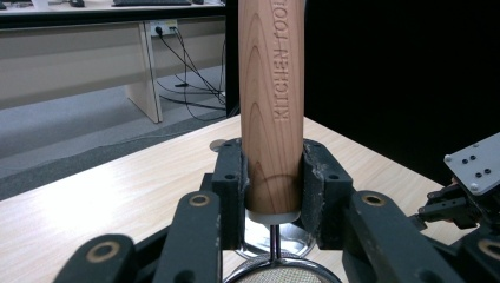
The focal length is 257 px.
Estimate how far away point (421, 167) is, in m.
0.928
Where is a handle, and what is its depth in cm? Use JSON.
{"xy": [271, 106], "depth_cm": 9.1}
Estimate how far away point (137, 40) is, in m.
1.459
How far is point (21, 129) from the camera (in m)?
1.611
